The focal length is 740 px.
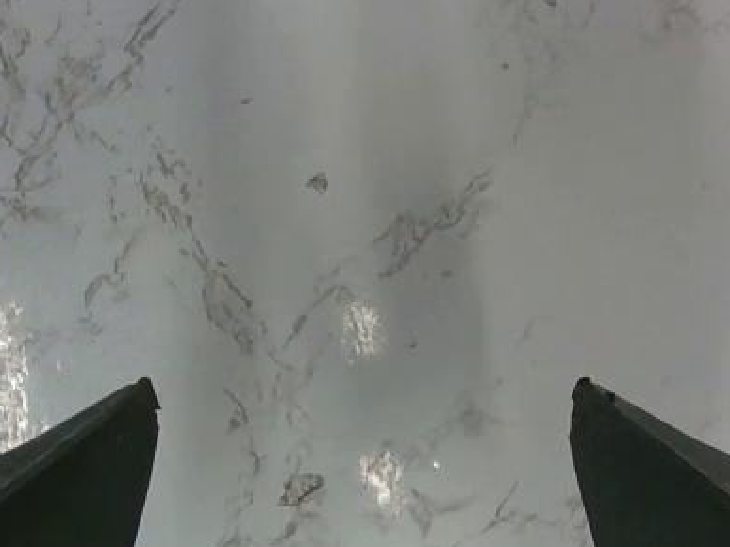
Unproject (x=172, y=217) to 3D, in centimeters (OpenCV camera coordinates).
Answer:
(-4.9, -1.4, 18.8)

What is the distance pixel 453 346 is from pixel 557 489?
0.052 m

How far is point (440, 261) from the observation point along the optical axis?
199mm

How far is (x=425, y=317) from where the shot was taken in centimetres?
19.9

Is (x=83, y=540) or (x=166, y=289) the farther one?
(x=166, y=289)

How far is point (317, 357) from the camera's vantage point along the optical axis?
19.6 centimetres

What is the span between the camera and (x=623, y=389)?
0.208m

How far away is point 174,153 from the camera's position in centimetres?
18.7

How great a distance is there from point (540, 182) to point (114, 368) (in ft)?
0.403

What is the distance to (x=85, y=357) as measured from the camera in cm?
18.7

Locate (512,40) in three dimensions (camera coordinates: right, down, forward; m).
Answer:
(0.039, -0.062, 0.198)

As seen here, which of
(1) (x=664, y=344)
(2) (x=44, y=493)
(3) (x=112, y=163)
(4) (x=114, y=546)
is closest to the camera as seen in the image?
(2) (x=44, y=493)

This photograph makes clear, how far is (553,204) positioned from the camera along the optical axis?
20.2 centimetres

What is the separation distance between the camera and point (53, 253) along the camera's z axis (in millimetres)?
185

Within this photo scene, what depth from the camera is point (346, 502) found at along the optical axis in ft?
0.654

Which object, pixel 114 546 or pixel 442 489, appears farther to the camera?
pixel 442 489

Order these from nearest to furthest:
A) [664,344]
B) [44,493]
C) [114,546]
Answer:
[44,493] → [114,546] → [664,344]

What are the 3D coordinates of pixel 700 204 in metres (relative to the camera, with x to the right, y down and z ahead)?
(0.095, -0.019, 0.208)

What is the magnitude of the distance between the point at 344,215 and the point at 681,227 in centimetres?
9.6

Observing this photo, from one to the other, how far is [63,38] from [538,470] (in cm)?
16.9

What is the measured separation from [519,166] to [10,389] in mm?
144

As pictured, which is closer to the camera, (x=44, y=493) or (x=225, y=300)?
(x=44, y=493)

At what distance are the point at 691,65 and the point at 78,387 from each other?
18.6cm
